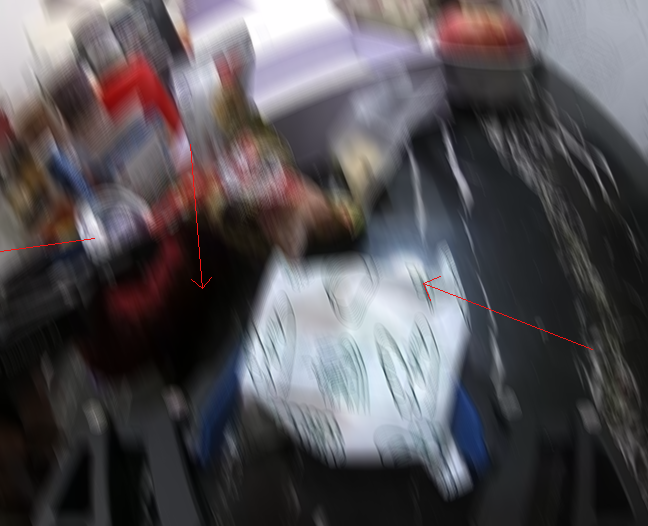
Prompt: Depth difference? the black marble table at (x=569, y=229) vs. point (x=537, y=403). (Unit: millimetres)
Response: 35

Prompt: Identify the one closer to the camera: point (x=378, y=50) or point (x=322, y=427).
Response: point (x=322, y=427)

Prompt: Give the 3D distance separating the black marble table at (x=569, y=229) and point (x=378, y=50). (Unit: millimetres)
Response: 276

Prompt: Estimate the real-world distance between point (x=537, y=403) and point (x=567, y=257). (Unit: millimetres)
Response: 78

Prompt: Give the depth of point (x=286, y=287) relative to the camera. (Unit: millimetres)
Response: 106

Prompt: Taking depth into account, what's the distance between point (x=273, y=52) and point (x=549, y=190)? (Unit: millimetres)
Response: 357

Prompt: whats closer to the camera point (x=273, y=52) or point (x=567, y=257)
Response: point (x=567, y=257)

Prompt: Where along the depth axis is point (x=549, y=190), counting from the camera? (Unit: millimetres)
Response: 143

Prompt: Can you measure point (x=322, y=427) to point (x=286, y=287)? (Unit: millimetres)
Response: 49

